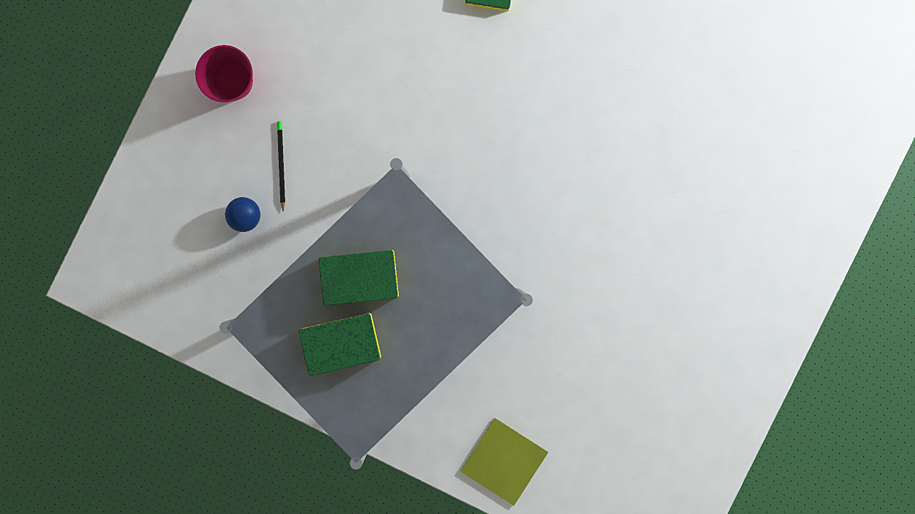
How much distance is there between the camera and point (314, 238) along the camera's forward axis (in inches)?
84.45

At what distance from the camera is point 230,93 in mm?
2140

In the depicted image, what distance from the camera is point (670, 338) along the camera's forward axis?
7.041 ft

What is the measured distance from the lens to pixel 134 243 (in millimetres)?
2145

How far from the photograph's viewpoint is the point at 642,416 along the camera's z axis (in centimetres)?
214.7

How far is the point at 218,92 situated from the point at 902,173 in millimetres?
1647

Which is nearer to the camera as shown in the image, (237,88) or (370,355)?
(370,355)

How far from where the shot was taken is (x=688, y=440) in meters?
2.15

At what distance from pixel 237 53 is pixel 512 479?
816 mm

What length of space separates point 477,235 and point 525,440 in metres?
0.34

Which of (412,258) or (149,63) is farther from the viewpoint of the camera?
(149,63)

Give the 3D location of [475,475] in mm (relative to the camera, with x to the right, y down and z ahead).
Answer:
(29, 358, 2140)

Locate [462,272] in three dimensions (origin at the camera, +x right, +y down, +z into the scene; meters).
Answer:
(0.007, 0.022, 1.855)

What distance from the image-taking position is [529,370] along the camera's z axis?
2.15 m

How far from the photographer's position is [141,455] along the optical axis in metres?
2.99

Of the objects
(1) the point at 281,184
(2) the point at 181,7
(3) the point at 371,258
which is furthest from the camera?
(2) the point at 181,7

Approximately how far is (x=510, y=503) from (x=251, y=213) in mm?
633

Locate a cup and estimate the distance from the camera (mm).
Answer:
(224,73), 2140 mm

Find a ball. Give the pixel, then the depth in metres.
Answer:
[242,214], 2.088 metres
